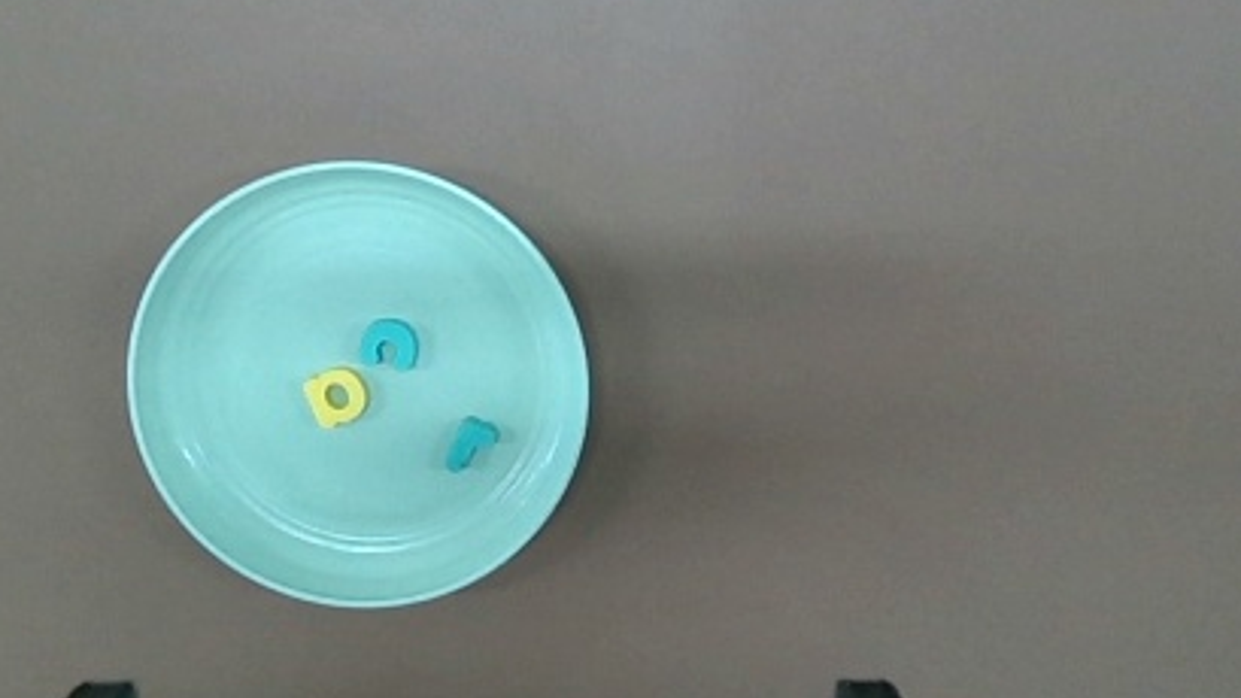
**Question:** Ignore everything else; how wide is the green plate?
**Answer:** About 19.6 centimeters.

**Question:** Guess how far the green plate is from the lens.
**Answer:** About 53.1 centimeters.

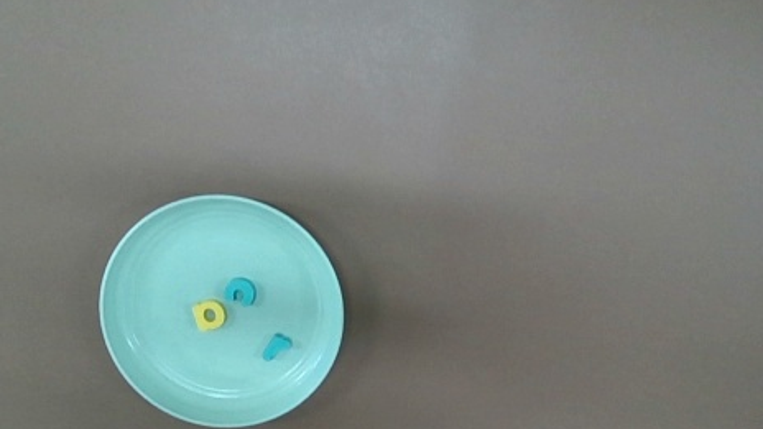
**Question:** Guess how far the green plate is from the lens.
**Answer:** About 54.5 centimeters.

